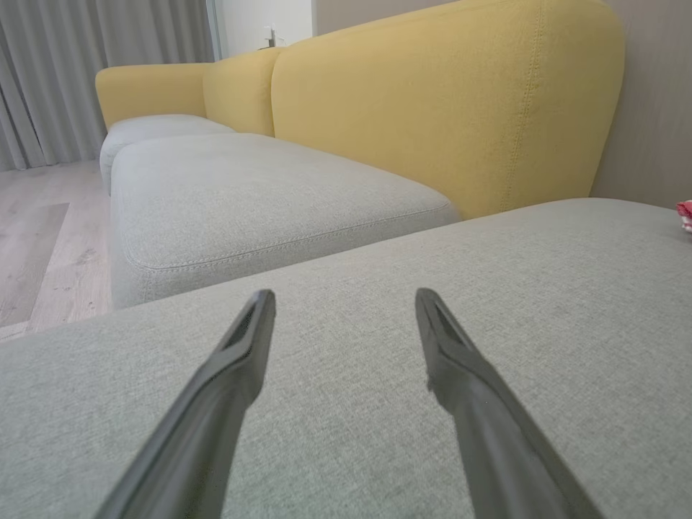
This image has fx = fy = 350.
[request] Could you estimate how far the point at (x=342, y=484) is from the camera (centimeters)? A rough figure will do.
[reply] 13 centimeters
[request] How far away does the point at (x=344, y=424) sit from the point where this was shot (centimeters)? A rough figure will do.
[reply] 15 centimeters
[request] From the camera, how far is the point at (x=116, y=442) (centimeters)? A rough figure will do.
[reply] 14 centimeters
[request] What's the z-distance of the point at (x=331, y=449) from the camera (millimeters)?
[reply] 139 millimeters
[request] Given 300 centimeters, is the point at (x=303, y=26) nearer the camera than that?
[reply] yes
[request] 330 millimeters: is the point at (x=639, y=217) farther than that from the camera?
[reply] yes
